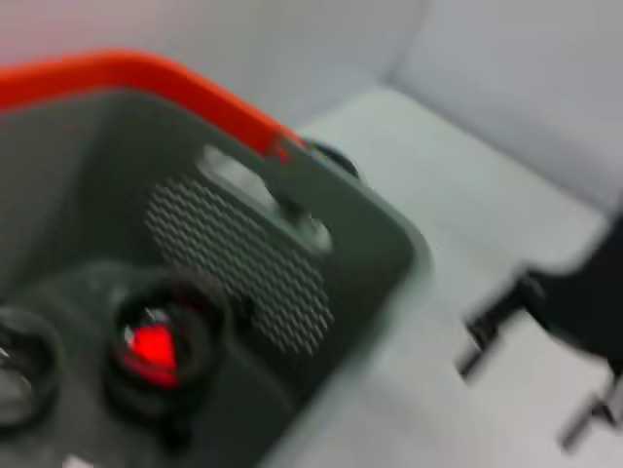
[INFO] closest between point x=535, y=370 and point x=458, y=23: Point x=535, y=370
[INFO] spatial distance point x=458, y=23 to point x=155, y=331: 25.8 inches
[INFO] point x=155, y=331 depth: 15.5 inches
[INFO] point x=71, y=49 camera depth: 15.3 inches
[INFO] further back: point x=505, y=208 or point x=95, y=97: Point x=505, y=208
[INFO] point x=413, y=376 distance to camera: 20.3 inches
